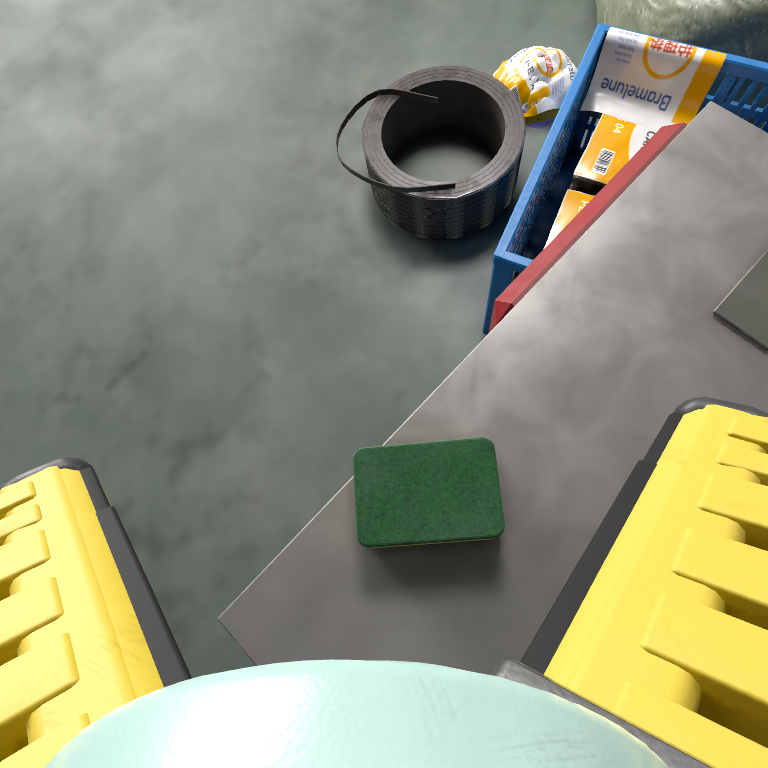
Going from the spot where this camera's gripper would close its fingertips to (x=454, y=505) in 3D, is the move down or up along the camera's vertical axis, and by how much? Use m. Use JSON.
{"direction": "down", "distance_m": 0.056}

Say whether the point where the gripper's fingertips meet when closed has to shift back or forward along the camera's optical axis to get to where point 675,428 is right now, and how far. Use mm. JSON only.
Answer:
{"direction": "back", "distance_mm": 18}

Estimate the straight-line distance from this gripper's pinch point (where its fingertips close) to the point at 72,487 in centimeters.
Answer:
5.9

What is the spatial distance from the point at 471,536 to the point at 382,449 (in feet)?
0.261

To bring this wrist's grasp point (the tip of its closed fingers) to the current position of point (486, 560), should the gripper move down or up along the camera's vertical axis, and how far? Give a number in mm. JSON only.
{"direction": "down", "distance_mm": 97}

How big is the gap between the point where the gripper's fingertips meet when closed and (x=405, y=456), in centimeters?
25.1

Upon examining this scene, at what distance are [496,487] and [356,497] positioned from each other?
0.091 meters

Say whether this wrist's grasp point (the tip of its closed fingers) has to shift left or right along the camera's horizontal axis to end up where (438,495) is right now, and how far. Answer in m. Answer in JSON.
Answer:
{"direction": "right", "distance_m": 0.036}

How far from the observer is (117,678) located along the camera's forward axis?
6.4cm

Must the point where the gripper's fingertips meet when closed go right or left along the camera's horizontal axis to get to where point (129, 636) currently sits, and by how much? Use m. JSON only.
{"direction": "left", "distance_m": 0.032}

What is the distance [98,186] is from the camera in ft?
5.122

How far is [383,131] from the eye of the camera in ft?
4.384

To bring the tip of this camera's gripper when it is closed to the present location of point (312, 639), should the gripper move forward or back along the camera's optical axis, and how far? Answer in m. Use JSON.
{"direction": "forward", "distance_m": 0.252}

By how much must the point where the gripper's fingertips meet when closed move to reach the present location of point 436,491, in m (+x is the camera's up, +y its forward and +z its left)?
(-0.047, 0.240, -0.035)

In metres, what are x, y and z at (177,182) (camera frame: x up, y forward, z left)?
(0.562, 1.535, 0.576)

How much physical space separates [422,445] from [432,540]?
0.200ft

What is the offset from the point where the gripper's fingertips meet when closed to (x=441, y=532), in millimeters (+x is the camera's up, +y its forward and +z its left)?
(-72, 232, -37)

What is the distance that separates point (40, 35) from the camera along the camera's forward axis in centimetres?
176.6

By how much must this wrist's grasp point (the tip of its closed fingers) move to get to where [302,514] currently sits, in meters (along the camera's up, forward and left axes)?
(-0.269, 1.111, 0.181)

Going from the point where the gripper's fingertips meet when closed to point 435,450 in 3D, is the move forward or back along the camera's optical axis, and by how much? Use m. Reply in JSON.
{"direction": "forward", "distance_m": 0.248}
